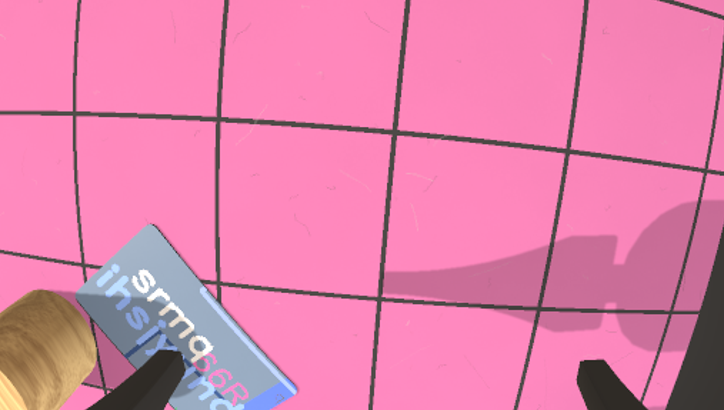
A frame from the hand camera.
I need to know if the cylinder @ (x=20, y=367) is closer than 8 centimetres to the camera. no
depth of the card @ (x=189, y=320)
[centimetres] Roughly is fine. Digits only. 18
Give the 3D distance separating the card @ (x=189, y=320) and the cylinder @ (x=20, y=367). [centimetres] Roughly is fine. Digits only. 7
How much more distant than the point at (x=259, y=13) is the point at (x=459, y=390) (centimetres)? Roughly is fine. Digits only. 3
